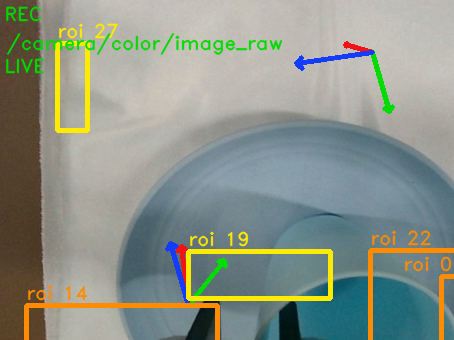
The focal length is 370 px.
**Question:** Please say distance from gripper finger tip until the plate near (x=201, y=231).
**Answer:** 0.065 metres

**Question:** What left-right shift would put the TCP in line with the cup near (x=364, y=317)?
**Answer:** 0.059 metres right

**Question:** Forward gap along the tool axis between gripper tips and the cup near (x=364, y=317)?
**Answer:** 0.026 metres

